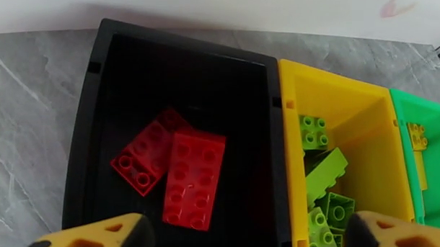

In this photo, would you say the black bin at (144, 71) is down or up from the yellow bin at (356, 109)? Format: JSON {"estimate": "up"}
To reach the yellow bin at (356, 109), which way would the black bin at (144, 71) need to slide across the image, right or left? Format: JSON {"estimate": "right"}
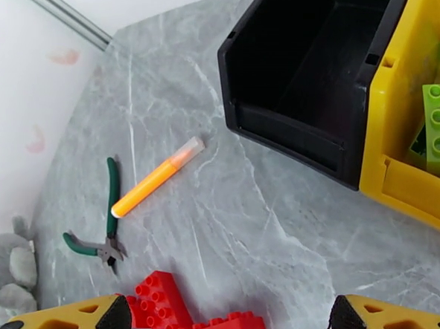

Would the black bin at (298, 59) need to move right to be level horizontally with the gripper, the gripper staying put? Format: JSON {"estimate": false}
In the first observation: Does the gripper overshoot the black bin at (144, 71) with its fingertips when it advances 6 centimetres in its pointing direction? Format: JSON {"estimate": false}
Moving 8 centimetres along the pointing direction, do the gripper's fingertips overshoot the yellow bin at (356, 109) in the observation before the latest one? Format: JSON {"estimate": false}
